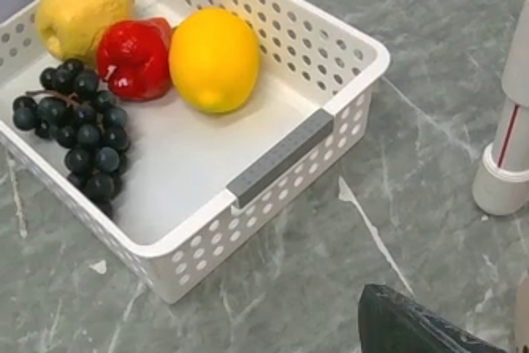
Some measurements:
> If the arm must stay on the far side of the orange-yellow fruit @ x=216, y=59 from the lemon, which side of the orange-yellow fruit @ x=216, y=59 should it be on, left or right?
Right.
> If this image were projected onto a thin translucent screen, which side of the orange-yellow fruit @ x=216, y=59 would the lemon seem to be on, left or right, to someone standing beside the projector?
Left.
